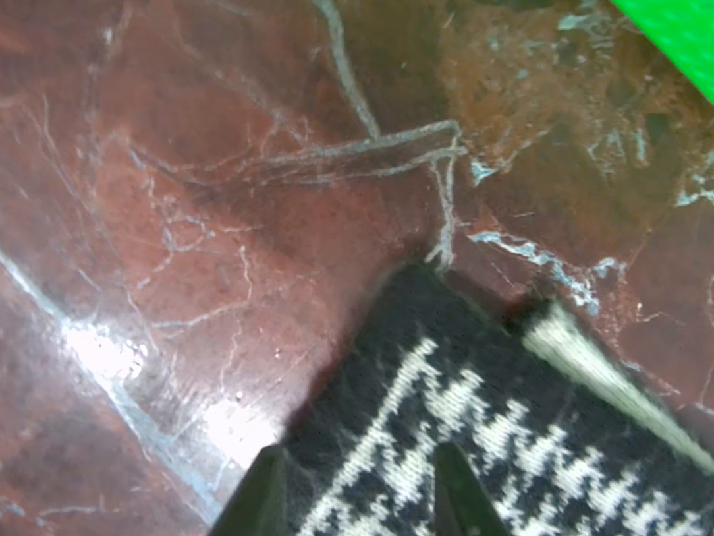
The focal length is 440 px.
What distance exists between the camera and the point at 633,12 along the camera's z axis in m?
0.112

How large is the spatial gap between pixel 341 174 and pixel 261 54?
0.038m

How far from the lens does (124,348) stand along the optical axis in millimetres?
133

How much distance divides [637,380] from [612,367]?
0.015m

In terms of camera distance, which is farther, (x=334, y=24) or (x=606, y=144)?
(x=606, y=144)

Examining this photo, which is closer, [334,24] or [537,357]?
[334,24]

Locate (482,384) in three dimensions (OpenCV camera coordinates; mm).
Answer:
(41, 34, 148)

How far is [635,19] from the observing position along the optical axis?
0.379ft

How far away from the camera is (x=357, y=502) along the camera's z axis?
153 millimetres

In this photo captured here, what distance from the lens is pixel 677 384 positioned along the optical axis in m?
0.171

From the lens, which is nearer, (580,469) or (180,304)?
(180,304)

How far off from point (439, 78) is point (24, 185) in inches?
4.58

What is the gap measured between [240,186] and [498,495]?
0.129m

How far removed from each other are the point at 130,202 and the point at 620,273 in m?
0.157

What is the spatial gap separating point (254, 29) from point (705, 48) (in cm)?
11.3

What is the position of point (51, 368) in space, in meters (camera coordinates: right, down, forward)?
(-0.088, 0.026, 0.132)

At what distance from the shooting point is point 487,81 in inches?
4.95

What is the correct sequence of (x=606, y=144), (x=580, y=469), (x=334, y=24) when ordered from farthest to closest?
(x=580, y=469) → (x=606, y=144) → (x=334, y=24)

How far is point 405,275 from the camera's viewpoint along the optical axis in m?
0.139

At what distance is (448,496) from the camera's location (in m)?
0.082

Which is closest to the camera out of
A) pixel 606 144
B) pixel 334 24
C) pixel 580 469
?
pixel 334 24

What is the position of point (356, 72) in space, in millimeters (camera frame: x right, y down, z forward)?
(0, -52, 119)

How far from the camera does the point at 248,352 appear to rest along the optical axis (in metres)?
0.140
